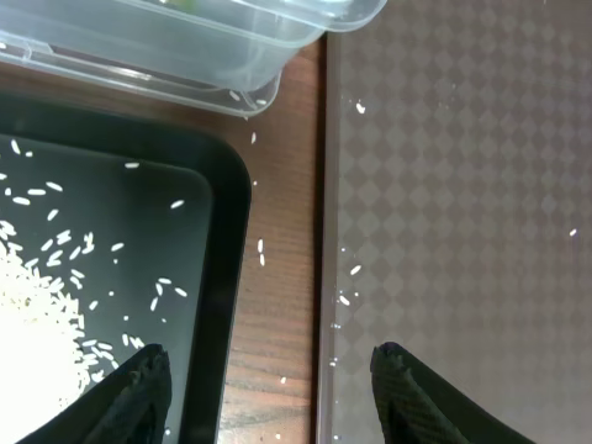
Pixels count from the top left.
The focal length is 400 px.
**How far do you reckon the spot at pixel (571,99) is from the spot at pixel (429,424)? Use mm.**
320

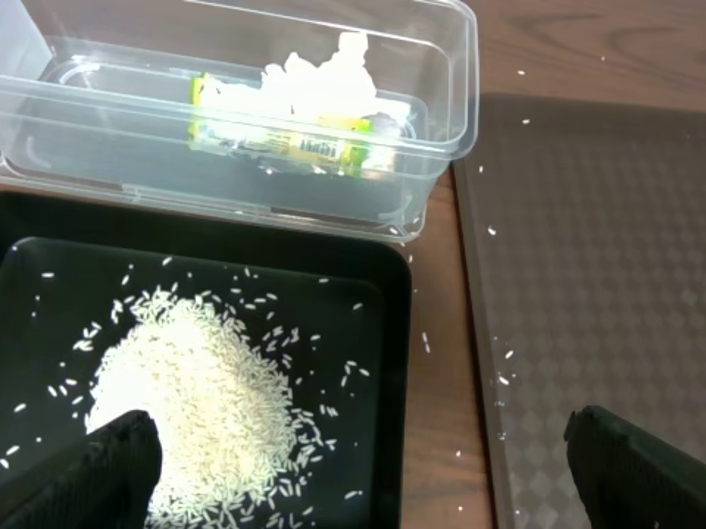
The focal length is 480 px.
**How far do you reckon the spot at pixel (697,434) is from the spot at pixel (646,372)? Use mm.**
48

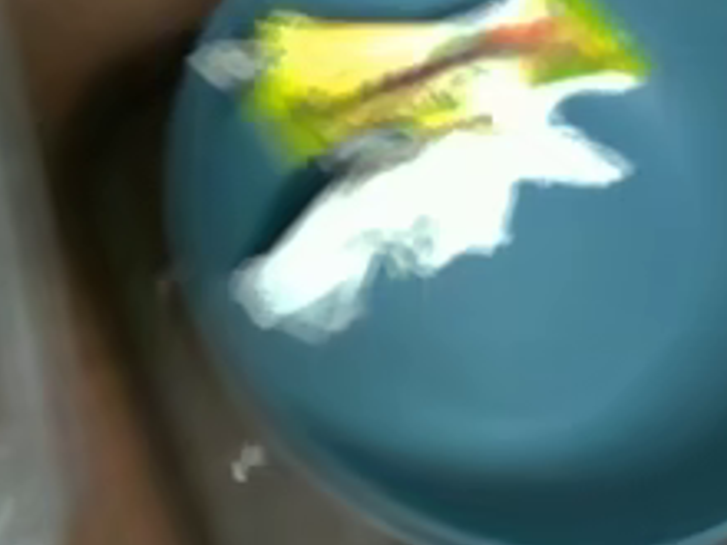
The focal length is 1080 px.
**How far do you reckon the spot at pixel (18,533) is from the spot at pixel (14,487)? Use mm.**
12

